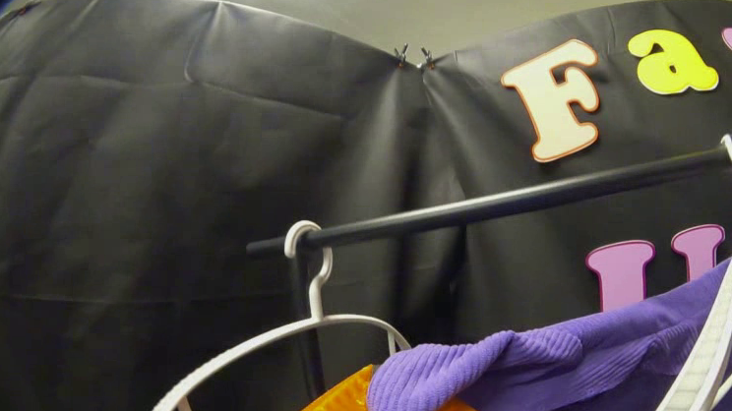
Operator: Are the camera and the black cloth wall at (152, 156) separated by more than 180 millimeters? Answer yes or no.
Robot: Yes
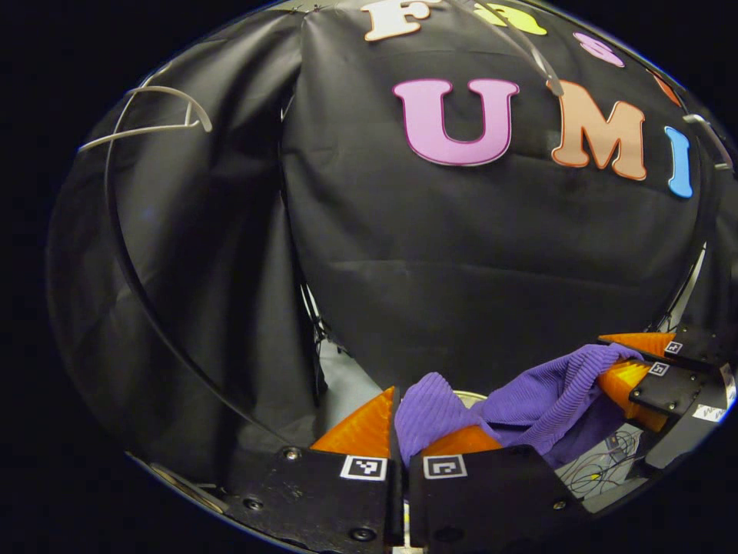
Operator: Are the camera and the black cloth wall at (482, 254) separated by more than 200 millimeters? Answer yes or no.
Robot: Yes
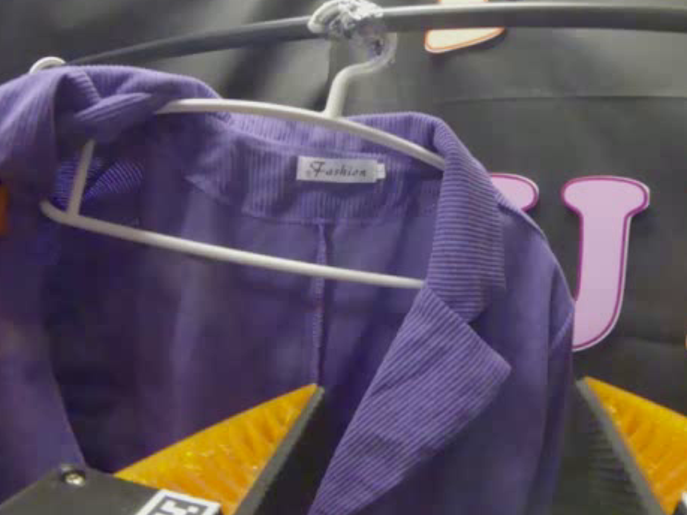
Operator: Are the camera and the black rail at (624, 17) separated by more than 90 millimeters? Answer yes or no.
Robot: Yes
